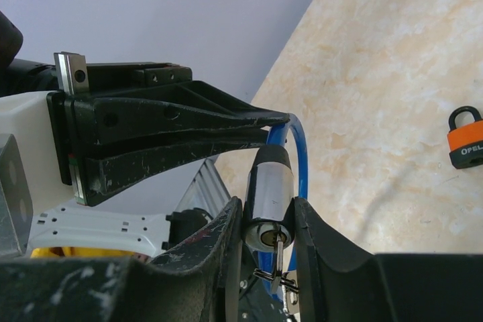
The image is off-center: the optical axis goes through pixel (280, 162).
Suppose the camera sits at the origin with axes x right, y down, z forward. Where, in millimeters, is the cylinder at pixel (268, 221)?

(-5, 24, 123)

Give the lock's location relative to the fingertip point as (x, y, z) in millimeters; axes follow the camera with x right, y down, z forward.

(206, -35, 148)

